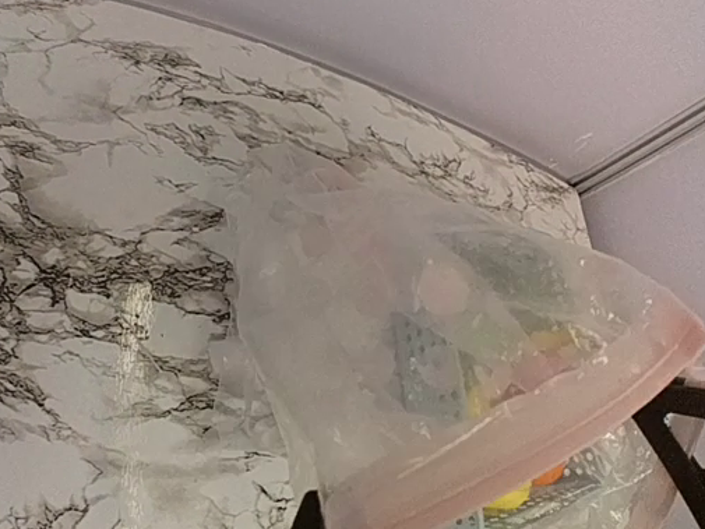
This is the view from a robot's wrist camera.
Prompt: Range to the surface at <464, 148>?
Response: 62.6 centimeters, roughly.

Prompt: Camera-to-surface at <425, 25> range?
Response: The camera is 51.1 centimeters from the surface at <425, 25>.

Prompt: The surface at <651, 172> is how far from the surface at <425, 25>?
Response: Best guess: 48.9 centimeters.

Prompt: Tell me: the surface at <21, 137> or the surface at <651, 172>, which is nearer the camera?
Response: That would be the surface at <21, 137>.

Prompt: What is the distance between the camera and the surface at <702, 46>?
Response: About 50.0 centimeters.

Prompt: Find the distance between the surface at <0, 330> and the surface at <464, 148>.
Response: About 57.7 centimeters apart.

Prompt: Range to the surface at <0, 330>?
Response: Somewhere near 25.9 centimeters.

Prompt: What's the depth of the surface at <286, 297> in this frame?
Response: Looks like 27.3 centimeters.

